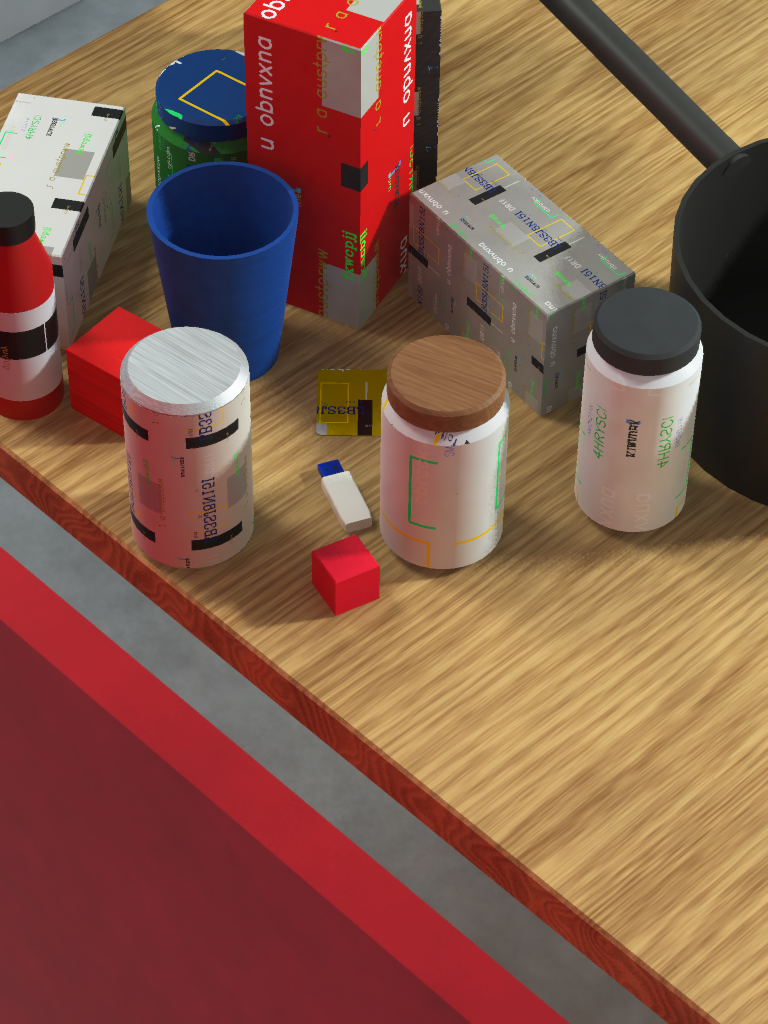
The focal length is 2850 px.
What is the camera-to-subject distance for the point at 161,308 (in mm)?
1670

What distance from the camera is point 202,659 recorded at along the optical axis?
2539 mm

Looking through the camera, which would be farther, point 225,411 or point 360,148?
point 360,148

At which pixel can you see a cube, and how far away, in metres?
(345, 574), 1.488 metres

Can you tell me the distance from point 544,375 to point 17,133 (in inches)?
13.61

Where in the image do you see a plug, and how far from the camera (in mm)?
(344, 497), 1553 mm

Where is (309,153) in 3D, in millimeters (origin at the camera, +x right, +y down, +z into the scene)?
(-41, -199, 1583)

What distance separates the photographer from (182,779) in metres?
0.864

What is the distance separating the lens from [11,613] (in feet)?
2.979

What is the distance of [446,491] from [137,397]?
167 millimetres

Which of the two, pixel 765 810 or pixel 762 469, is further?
pixel 762 469

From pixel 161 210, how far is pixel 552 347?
230 mm

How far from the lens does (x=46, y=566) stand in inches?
102.98

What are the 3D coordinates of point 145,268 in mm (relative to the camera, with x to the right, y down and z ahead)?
(-142, -145, 1694)

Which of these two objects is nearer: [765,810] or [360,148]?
[765,810]

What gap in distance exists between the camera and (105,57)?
1.837 meters

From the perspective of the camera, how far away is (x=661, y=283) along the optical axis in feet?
5.544

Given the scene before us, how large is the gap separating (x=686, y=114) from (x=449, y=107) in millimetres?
237

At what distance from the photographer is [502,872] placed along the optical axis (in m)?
1.408
